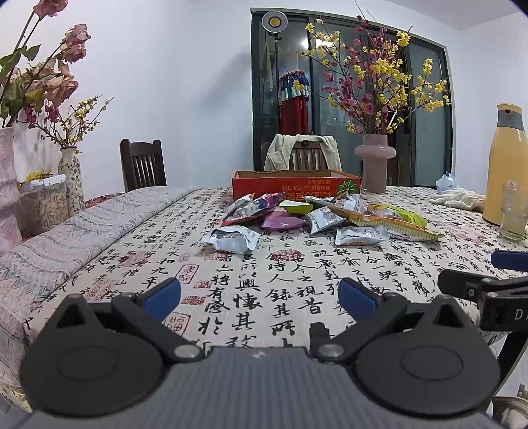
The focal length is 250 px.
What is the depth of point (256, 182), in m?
0.566
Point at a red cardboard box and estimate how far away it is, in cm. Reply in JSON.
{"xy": [319, 183], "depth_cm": 57.6}
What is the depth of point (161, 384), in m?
0.044
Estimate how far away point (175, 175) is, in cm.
168.5
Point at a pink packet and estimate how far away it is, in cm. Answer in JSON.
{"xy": [279, 221], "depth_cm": 40.7}
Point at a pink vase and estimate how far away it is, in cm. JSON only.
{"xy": [375, 151], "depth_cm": 71.3}
